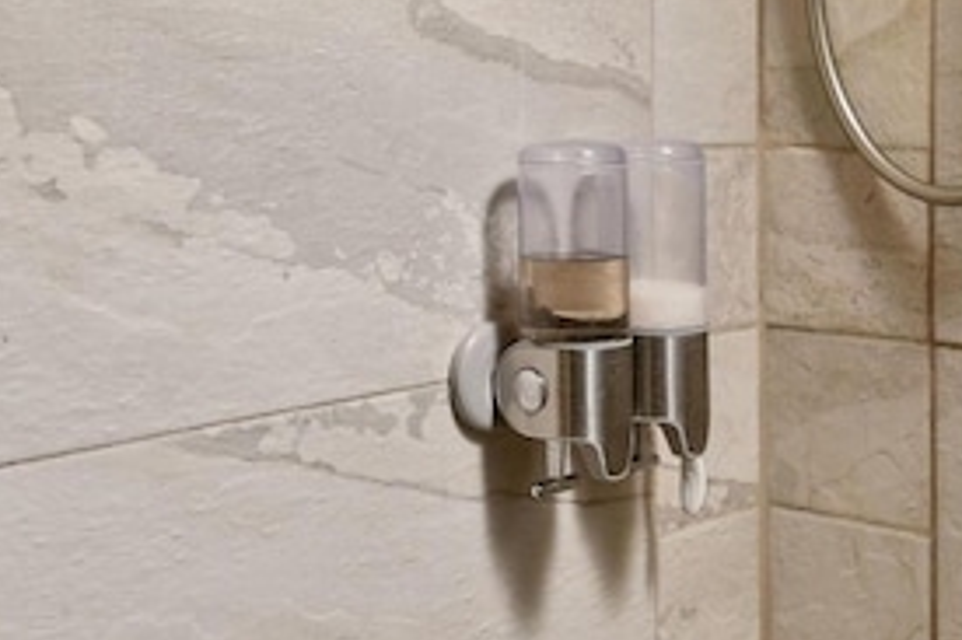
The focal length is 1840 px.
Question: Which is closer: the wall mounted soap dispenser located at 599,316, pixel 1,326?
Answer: Measured from the camera, the closer of the wall mounted soap dispenser located at 599,316 and pixel 1,326 is pixel 1,326.

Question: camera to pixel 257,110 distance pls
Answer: Pixel 257,110 appears at a camera distance of 115.3cm.

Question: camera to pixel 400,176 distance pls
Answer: The estimated depth of pixel 400,176 from the camera is 124.4cm.

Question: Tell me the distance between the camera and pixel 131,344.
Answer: The distance from the camera to pixel 131,344 comes out to 108.6cm.

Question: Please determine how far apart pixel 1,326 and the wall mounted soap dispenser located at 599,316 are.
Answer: As the crow flies, pixel 1,326 to the wall mounted soap dispenser located at 599,316 is 43.9cm.

